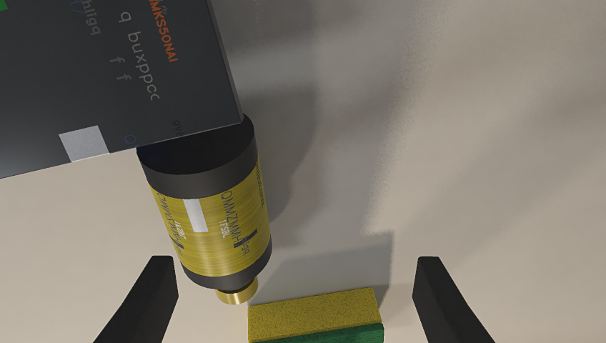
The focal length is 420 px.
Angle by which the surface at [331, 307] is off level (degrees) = 90
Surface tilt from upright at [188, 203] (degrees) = 80
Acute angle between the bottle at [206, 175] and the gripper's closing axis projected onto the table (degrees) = 86
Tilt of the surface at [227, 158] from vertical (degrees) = 1
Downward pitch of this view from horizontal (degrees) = 49
